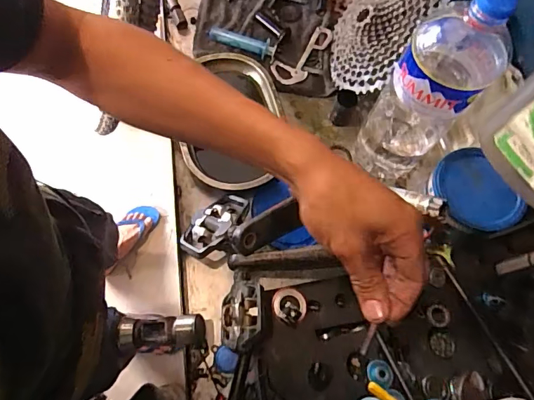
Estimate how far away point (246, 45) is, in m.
0.68
